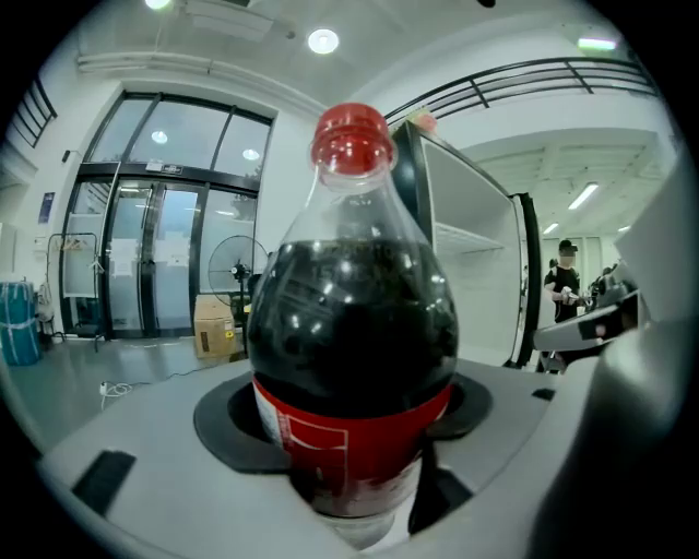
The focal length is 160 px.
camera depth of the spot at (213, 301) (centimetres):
202
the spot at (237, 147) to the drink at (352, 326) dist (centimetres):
397
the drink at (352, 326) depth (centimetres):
7
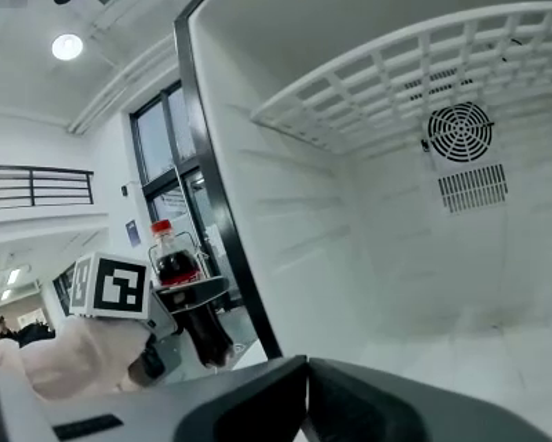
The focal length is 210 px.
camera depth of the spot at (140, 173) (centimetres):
390
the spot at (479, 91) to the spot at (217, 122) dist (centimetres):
27
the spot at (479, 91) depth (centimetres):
15
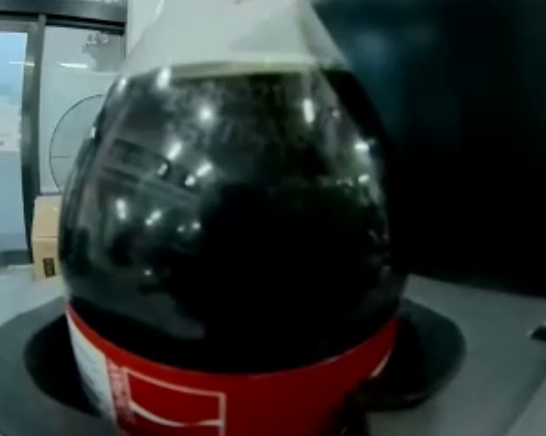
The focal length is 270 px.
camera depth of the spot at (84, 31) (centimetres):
199
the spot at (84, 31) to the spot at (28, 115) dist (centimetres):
110
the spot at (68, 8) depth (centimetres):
177
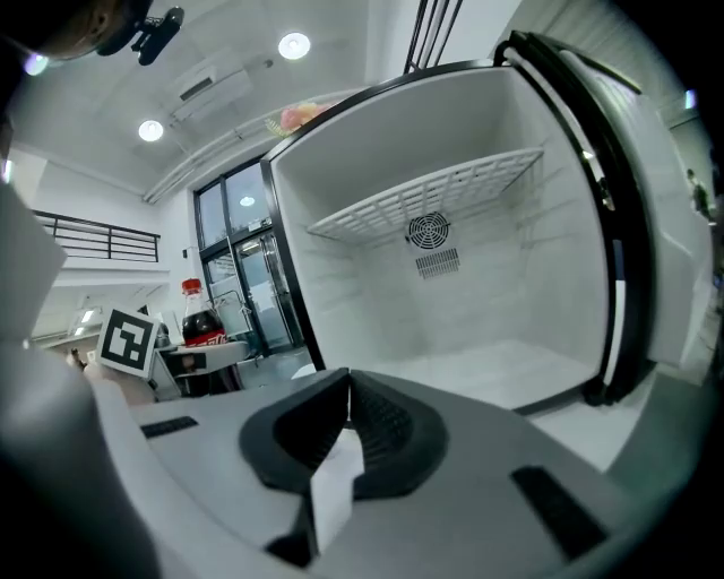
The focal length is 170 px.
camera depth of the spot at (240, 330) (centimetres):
325
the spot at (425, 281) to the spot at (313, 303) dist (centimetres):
25
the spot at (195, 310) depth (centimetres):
19
